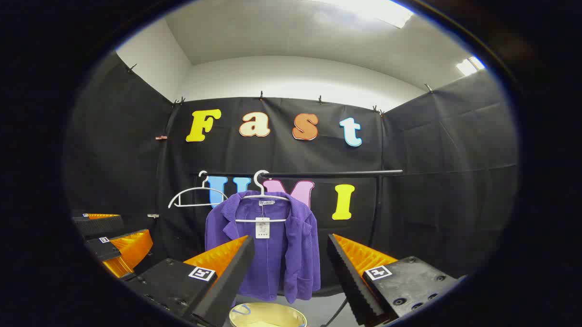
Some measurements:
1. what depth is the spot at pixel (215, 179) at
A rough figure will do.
I'd estimate 39 inches.
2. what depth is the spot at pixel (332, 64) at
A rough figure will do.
I'd estimate 62 inches.
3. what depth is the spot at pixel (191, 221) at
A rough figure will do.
I'd estimate 35 inches.
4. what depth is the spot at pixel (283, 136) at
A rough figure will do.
I'd estimate 43 inches.
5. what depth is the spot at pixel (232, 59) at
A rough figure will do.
I'd estimate 57 inches.
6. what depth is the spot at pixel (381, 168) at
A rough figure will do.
I'd estimate 44 inches.
